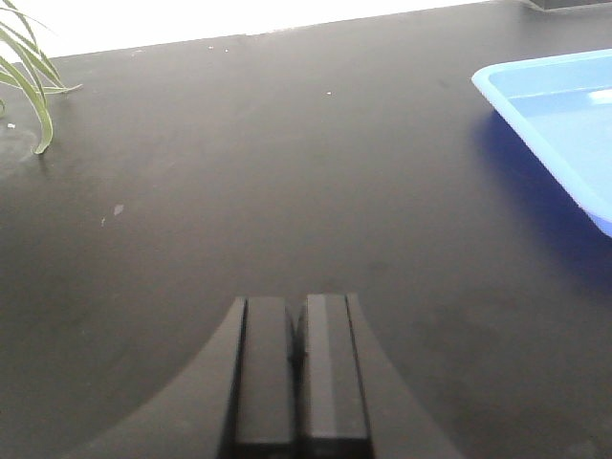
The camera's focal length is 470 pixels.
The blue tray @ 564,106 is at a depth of 438 millimeters.
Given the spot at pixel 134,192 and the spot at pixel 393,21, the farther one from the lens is the spot at pixel 393,21.
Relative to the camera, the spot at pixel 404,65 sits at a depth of 581 millimeters.
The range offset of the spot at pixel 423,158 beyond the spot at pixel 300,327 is 302 millimeters.
